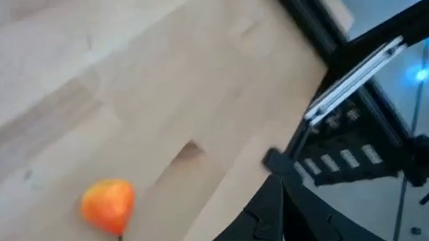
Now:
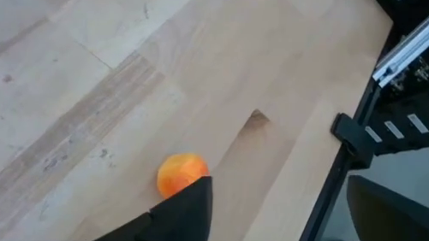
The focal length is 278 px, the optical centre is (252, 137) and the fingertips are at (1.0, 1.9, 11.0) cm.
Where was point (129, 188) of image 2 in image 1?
[51, 211]
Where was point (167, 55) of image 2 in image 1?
[107, 85]
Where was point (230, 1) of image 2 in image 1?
[175, 39]
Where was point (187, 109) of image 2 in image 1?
[120, 137]
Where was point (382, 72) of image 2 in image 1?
[313, 112]
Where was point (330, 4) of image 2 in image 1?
[270, 48]
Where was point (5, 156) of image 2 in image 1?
out of view
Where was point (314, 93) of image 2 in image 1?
[249, 129]
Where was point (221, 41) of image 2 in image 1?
[162, 75]
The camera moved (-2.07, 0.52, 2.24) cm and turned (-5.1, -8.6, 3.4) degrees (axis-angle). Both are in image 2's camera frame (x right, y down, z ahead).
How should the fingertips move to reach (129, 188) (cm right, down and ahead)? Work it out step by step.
Match in image 1: (51, 211)
Lens distortion: small, but the parallax is too slight for a reliable depth
Depth by eye ≈ 17.0 cm
Right of the camera = (x − centre x) × depth ÷ focal length = (129 − 252) × 17.0 ÷ 278 = -7.5 cm
Down from the camera = (y − centre y) × depth ÷ focal length = (188 − 137) × 17.0 ÷ 278 = 3.1 cm
Offset = (right, down, depth) − fingertips = (-7.5, 3.1, 17.0) − (1.0, 1.9, 11.0) = (-8.5, 1.2, 6.0) cm
Would the fingertips close on that exact spot? no
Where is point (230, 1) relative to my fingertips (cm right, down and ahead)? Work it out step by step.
Match in image 1: (175, 39)
Lens distortion: small
With the camera's turn undone = (175, 39) rotated by (5.1, 8.6, -3.4) degrees = (210, 17)
Shift in x = 210 − 230 = -20 px
Pixels from centre = 210 − 252 = -42 px
Depth = (focal length × move right − pixels from centre × move ahead) ÷ shift = (278 × (-2.07) − (-42) × 2.24) ÷ (-20) = (-575.46 − (-94.08)) ÷ (-20) = -481.38 ÷ (-20) = 24.1 cm
Right of the camera = (x − centre x) × depth ÷ focal length = (230 − 252) × 24.1 ÷ 278 = -1.9 cm
Down from the camera = (y − centre y) × depth ÷ focal length = (1 − 137) × 24.1 ÷ 278 = -11.8 cm
Offset = (right, down, depth) − fingertips = (-1.9, -11.8, 24.1) − (1.0, 1.9, 11.0) = (-2.9, -13.7, 13.1) cm
Would the fingertips close on that exact spot? no
